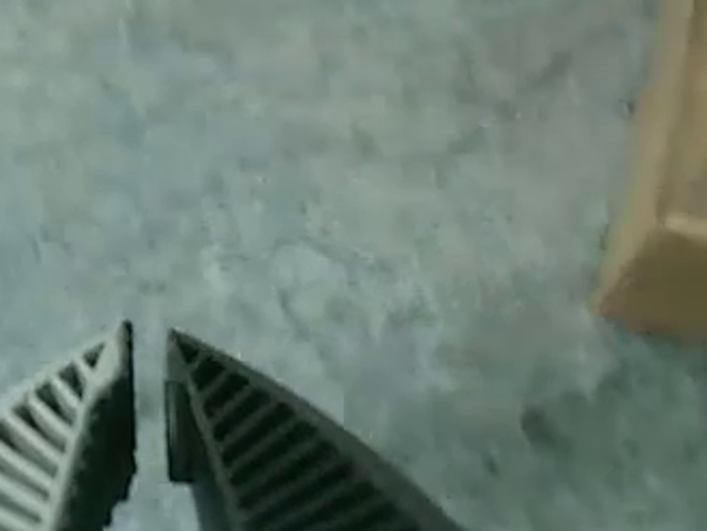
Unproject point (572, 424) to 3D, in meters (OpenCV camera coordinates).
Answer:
(0.056, 0.040, 0.263)

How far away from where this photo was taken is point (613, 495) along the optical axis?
0.840 feet

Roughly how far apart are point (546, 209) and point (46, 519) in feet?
0.729

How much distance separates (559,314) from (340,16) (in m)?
0.123

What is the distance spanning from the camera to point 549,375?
269 mm

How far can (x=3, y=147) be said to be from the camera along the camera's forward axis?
0.963ft

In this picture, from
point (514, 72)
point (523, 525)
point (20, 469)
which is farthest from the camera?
point (514, 72)

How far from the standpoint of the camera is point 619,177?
29.7 cm

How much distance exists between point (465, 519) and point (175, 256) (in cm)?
10.6

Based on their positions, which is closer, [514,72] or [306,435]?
[306,435]

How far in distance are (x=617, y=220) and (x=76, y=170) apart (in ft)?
0.526

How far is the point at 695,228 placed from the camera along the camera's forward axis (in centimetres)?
24.3

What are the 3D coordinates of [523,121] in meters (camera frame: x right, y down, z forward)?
(0.052, -0.045, 0.305)

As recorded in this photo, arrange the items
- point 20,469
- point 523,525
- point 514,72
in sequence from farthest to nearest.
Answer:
point 514,72, point 523,525, point 20,469

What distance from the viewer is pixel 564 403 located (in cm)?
26.5

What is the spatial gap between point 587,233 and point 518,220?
0.019m

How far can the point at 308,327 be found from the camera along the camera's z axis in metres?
0.271

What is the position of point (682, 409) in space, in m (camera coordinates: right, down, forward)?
(0.084, 0.037, 0.267)

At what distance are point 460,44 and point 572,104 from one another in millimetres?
40

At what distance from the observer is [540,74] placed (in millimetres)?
314

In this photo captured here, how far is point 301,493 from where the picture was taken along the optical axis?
9.8 cm

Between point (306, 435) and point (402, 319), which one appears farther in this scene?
point (402, 319)

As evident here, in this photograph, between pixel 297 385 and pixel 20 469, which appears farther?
pixel 297 385
